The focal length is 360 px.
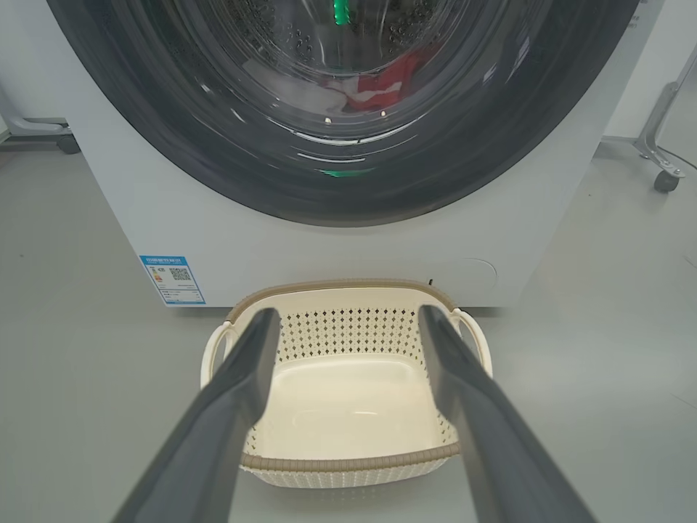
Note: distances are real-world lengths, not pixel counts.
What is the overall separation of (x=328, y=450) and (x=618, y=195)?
93.7 centimetres

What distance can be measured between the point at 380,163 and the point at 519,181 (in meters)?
0.17

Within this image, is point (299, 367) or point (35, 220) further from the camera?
point (35, 220)

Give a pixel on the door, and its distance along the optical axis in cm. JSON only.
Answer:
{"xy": [169, 144], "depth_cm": 34.4}

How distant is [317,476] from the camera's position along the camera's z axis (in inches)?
11.94

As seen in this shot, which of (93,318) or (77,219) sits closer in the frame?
(93,318)

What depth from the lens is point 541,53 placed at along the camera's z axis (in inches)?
11.29

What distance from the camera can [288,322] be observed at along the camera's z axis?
473 millimetres

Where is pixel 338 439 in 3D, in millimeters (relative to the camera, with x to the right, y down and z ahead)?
(-11, 228, 442)

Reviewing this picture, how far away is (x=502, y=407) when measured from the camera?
6.8 cm

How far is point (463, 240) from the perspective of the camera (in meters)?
0.47

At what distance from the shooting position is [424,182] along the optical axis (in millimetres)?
367

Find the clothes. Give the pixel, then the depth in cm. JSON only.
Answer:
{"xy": [387, 83], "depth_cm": 39.2}

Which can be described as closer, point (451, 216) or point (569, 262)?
point (451, 216)

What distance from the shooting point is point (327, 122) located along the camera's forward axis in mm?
374

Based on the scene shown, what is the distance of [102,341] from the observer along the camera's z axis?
544mm

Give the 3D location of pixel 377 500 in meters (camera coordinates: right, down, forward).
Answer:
(0.035, 0.273, 0.390)

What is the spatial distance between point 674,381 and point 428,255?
0.43 m

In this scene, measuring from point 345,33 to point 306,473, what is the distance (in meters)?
0.44
